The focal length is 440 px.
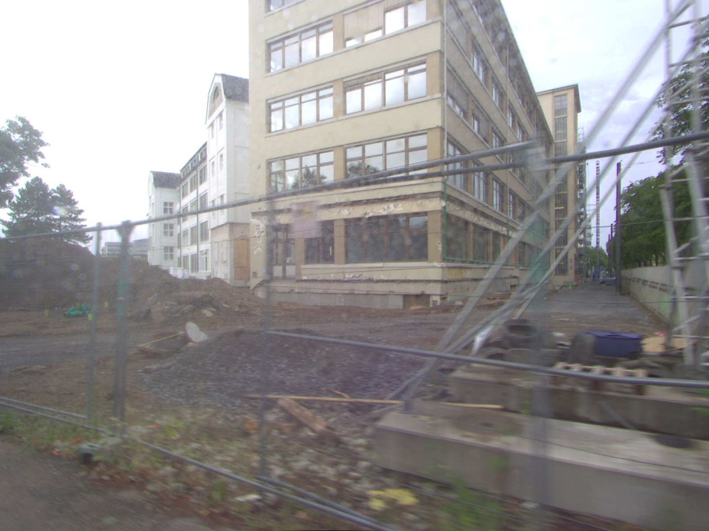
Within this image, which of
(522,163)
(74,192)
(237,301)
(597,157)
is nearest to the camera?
(597,157)

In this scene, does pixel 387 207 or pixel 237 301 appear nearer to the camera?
pixel 237 301

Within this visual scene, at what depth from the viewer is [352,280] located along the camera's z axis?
83.5ft

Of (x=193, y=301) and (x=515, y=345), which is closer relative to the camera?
(x=515, y=345)

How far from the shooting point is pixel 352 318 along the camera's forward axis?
1550cm

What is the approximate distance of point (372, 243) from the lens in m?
29.5

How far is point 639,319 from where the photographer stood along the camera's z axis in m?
16.1

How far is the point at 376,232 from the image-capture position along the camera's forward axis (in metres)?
25.0

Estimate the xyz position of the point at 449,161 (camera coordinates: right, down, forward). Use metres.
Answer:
(0.46, -0.49, 2.15)

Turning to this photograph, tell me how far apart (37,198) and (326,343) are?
82510 mm

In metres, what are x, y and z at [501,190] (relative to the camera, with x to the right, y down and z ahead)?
(12.57, -6.18, 38.33)

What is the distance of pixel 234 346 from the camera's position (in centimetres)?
701

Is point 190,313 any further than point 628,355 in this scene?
Yes

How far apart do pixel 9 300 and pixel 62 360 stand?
14011 millimetres

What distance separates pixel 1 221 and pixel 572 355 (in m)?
88.7

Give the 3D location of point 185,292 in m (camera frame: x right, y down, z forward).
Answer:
(-5.87, 0.89, 14.75)

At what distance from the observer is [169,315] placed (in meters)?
13.7

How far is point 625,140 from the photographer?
453 cm

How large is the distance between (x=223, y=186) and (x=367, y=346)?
3732 cm

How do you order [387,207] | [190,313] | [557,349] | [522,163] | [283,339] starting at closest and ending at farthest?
[522,163] → [557,349] → [283,339] → [190,313] → [387,207]

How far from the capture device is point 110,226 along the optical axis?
12.9 ft

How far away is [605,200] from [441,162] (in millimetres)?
5366

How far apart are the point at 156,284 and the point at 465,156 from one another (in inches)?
752
